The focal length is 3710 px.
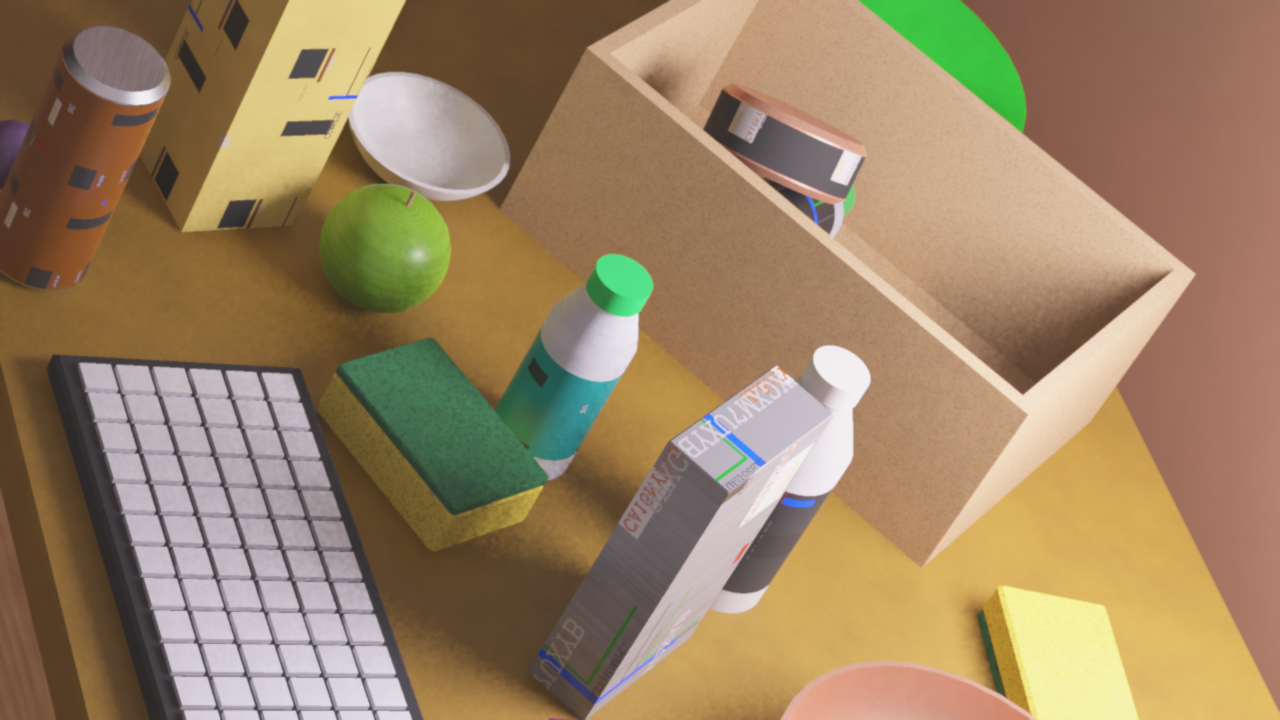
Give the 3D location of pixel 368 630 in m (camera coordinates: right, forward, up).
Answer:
(-0.126, 1.717, -0.125)

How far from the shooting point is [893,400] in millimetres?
1911

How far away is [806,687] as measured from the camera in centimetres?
175.5

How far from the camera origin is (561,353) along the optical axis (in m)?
1.813

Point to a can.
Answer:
(78, 155)

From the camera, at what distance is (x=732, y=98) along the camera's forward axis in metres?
1.961

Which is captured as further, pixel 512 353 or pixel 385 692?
pixel 512 353

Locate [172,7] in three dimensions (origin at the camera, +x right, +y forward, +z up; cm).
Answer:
(-25.3, 201.1, 19.1)

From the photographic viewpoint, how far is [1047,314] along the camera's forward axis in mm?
2071

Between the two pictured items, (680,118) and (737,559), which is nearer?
(737,559)

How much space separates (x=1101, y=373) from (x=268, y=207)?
1.489 feet

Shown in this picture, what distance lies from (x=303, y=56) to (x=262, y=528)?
244mm

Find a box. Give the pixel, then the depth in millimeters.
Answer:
[679, 541], 1683 millimeters

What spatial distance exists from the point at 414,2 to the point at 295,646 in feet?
1.749

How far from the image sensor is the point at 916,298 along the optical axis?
2102 millimetres

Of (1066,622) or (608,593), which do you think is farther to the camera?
(1066,622)

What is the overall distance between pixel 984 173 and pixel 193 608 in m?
0.585

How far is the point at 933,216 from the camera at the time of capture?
6.849 ft

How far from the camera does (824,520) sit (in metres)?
1.936
